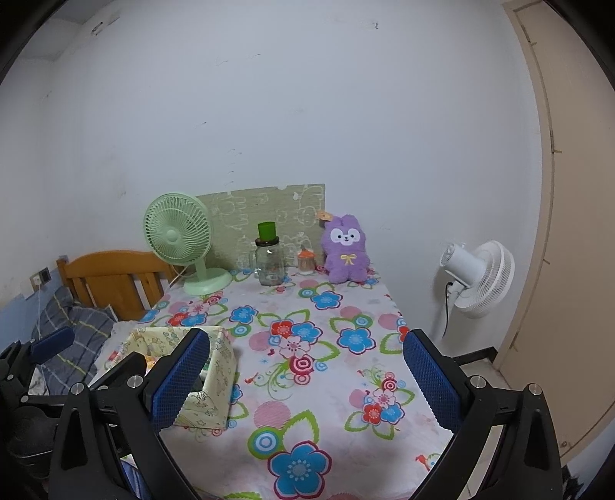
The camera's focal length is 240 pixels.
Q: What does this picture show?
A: A robot gripper faces a table with a flowered cloth in a white-walled room, with a plush toy, jars, a fabric box and a green fan on the table, a white fan to the right and a wooden headboard to the left.
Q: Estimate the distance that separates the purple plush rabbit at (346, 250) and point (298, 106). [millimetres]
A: Around 491 millimeters.
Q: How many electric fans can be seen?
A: Two fans
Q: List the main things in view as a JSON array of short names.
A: ["green fan", "white fan", "purple plush toy", "glass jar with green lid", "small jar with orange top", "patterned fabric box", "flowered tablecloth", "wooden headboard", "plaid fabric", "door", "robot gripper"]
